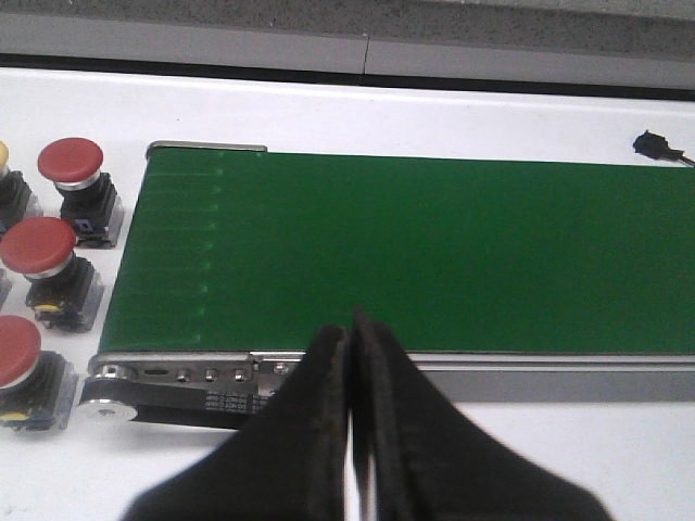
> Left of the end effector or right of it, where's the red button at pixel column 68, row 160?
Left.
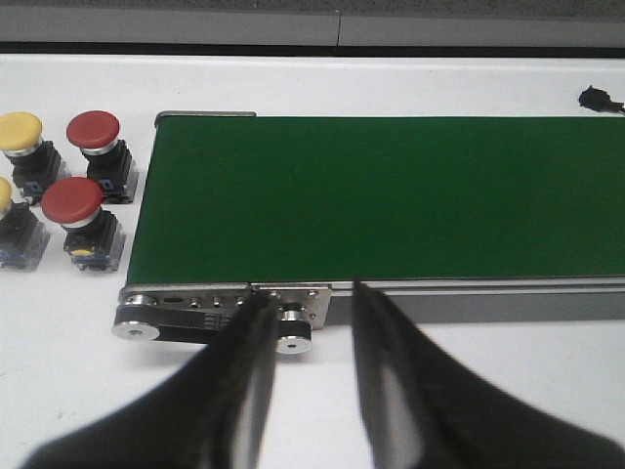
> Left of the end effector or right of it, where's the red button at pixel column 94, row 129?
Left.
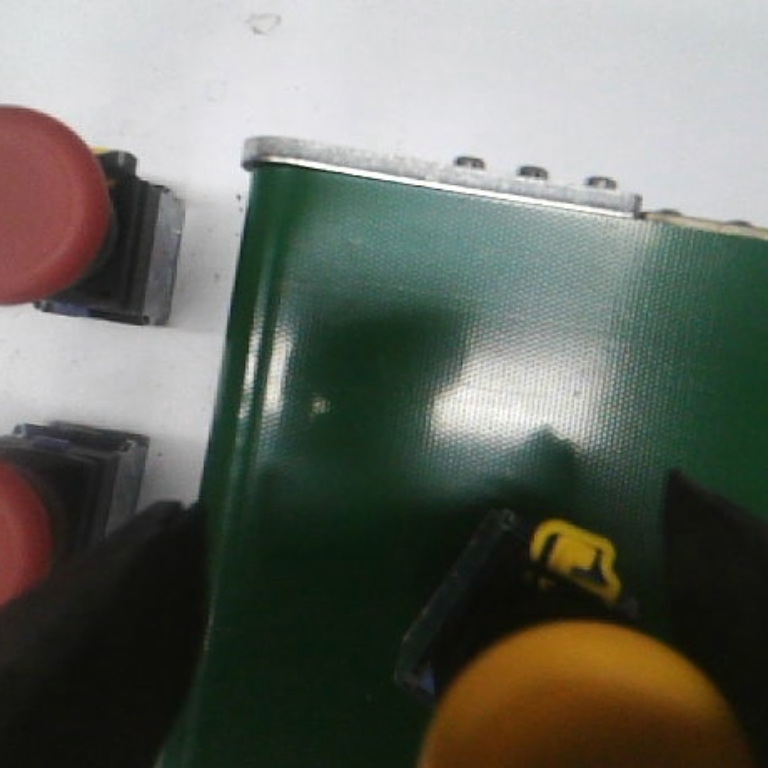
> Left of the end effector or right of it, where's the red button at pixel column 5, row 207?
Left.
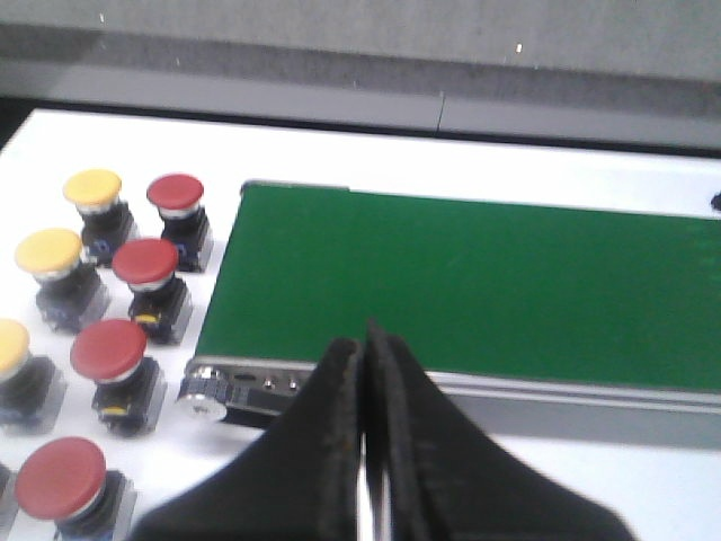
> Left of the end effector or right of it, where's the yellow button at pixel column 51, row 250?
Left.
